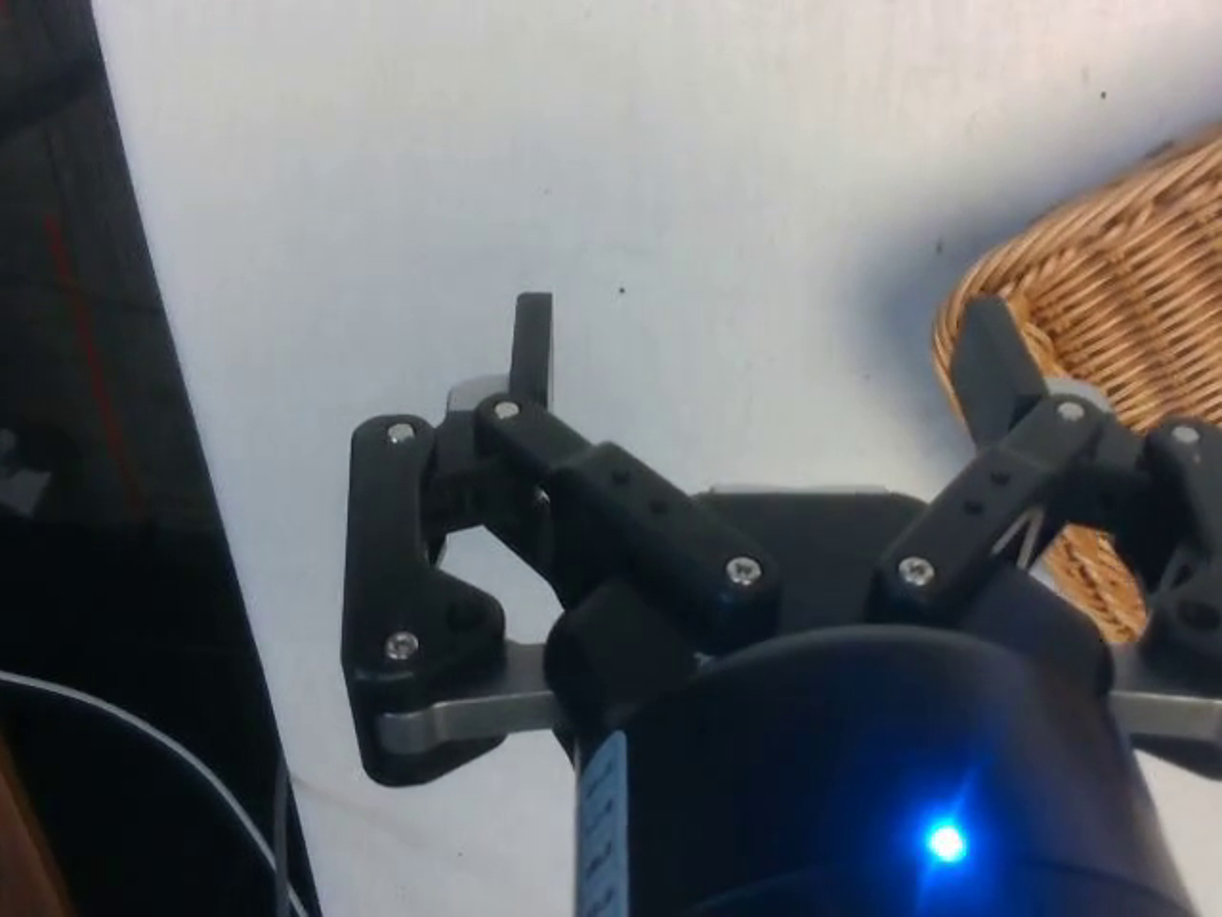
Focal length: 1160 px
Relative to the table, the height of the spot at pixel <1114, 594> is five centimetres.
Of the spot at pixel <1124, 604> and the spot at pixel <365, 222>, the spot at pixel <1124, 604> is higher.
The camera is thirty-nine centimetres above the table.
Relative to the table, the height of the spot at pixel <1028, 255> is seven centimetres.
